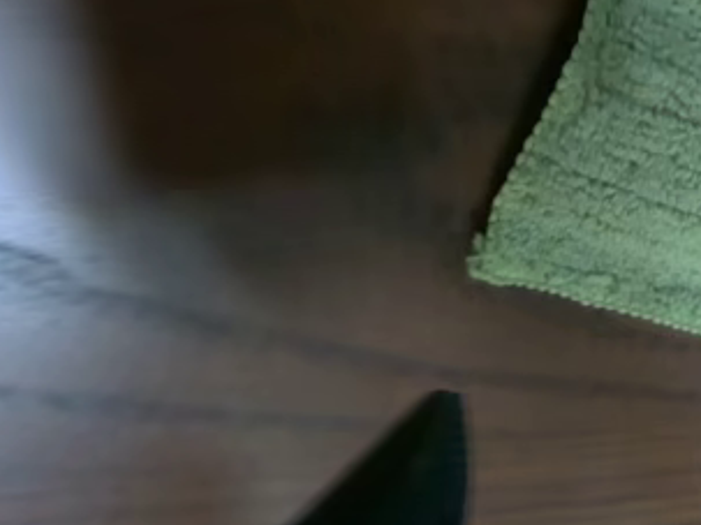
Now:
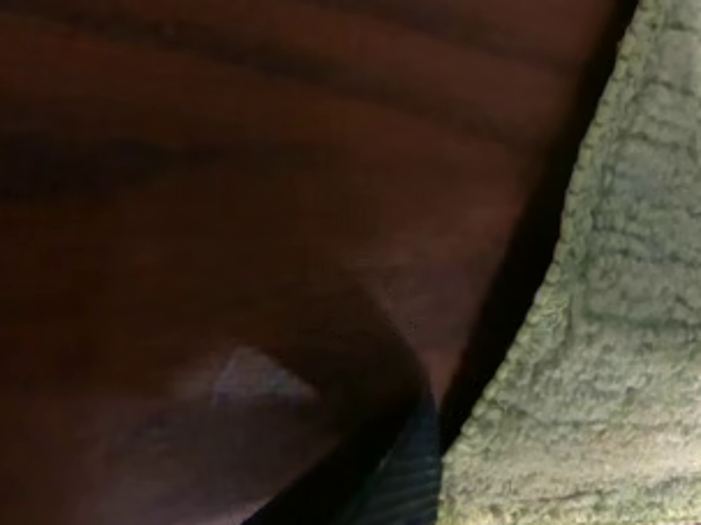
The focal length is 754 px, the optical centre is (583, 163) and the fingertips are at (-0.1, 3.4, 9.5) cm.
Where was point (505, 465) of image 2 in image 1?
[539, 214]
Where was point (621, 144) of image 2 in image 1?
out of view
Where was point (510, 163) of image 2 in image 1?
out of view
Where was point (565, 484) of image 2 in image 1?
[587, 257]
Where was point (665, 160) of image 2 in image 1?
out of view
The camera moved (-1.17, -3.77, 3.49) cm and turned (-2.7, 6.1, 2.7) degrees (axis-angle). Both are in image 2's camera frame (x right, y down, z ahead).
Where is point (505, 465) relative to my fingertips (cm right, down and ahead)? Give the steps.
In image 1: (539, 214)
Lens distortion: small
Without the rotation = (539, 214) rotated by (2.7, -6.1, -2.7) degrees = (459, 183)
Shift in y = 183 - 465 = -282 px
Pixels from centre = 183 - 163 = 20 px
Depth = (focal length * move down - pixels from centre * move ahead) / shift = (754 * (-3.77) - 20 * 3.49) / (-282) = (-2842.58 - 69.8) / (-282) = -2912.38 / (-282) = 10.3 cm
Right of the camera = (x - centre x) * depth / focal length = (505 - 583) * 10.3 / 754 = -1.1 cm
Down from the camera = (y - centre y) * depth / focal length = (465 - 163) * 10.3 / 754 = 4.1 cm
From the fingertips = (right, down, depth) - fingertips = (-1.1, 4.1, 10.3) - (-0.1, 3.4, 9.5) = (-1.0, 0.7, 0.8) cm
Between the fingers? maybe
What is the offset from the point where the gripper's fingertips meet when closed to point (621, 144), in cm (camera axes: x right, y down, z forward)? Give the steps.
In image 1: out of view, so can't triangulate
Estimated depth: about 9.9 cm
Right of the camera = (x - centre x) * depth / focal length = (621 - 583) * 9.9 / 754 = 0.5 cm
Down from the camera = (y - centre y) * depth / focal length = (144 - 163) * 9.9 / 754 = -0.2 cm
From the fingertips = (right, down, depth) - fingertips = (0.5, -0.2, 9.9) - (-0.1, 3.4, 9.5) = (0.6, -3.6, 0.4) cm
Between the fingers? no
